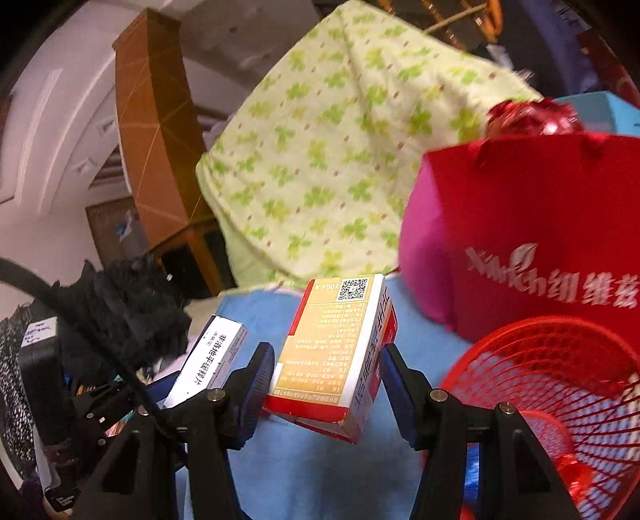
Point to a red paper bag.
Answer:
(540, 240)

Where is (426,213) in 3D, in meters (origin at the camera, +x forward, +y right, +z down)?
(0.468, 0.214, -0.143)

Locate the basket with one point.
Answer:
(560, 400)

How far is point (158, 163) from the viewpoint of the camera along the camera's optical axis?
0.918 m

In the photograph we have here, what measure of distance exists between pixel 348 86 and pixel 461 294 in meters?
1.007

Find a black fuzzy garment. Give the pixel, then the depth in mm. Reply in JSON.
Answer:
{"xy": [128, 308], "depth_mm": 611}

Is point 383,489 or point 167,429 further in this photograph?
point 383,489

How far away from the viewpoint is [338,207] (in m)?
1.004

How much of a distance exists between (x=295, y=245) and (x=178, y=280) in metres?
0.691

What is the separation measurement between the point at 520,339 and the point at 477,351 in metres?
0.062

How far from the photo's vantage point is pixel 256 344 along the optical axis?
0.657 meters

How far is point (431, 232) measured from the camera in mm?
436

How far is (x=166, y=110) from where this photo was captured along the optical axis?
86.8 cm

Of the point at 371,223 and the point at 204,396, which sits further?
the point at 371,223

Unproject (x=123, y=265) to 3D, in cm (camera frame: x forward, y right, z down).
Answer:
(90.1, -97.4, -8.0)

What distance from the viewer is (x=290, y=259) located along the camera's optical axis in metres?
0.984

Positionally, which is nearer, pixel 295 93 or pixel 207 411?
pixel 207 411

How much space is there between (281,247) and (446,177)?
2.651 ft

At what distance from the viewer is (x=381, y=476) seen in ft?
0.722

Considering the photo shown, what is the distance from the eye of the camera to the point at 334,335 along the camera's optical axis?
4.46 inches
